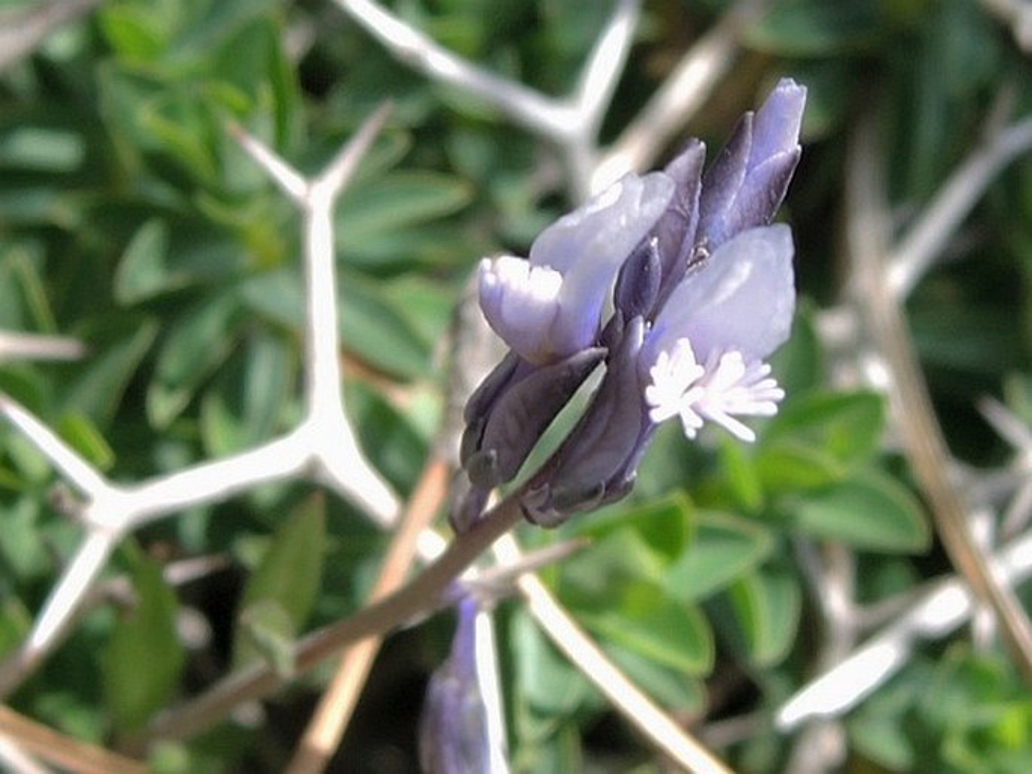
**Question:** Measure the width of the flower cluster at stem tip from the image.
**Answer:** 11 millimeters

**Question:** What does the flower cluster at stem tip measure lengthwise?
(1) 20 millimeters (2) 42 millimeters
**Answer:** (1)

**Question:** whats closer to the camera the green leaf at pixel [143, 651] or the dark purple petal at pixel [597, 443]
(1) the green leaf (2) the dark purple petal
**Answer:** (2)

